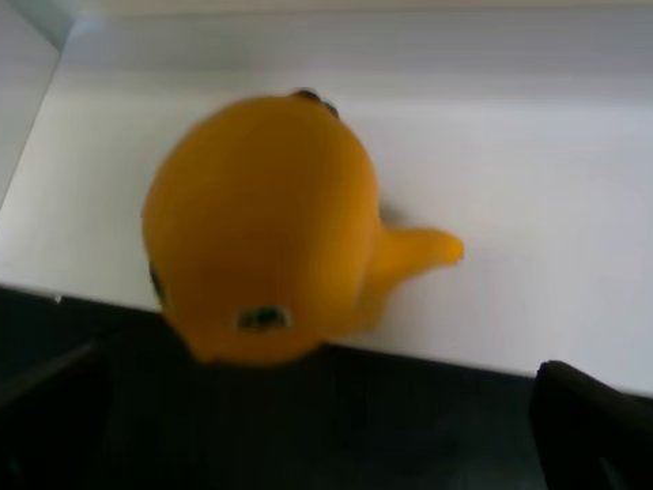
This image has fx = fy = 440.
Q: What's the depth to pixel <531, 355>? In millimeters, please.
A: About 194 millimeters
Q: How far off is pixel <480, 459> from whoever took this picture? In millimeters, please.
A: About 268 millimeters
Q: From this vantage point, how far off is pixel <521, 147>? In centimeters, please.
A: About 22.4 centimeters
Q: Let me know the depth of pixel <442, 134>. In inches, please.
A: About 9.2 inches
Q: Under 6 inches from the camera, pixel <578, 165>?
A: No
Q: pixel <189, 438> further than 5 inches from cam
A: Yes
